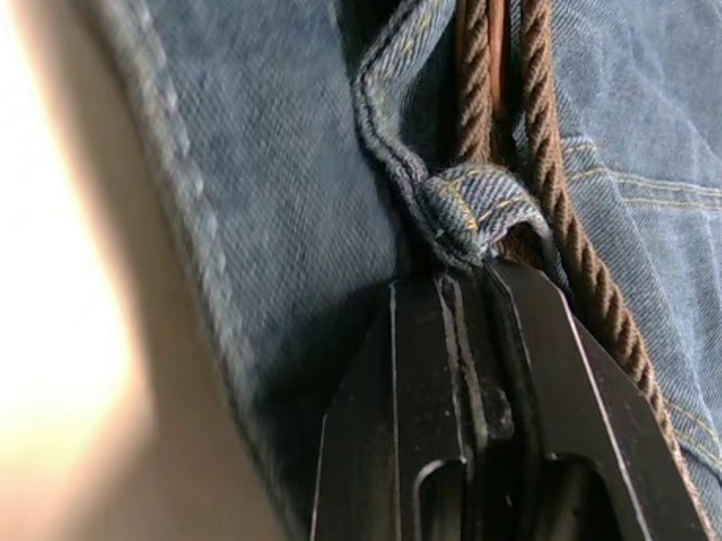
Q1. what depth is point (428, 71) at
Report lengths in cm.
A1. Around 10.0 cm.

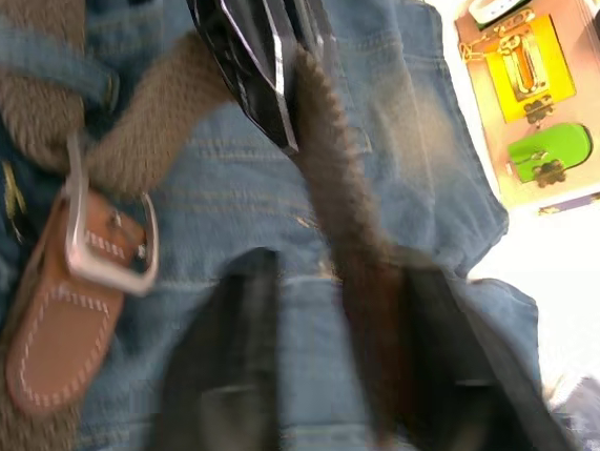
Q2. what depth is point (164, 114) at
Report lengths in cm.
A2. Around 12.3 cm.

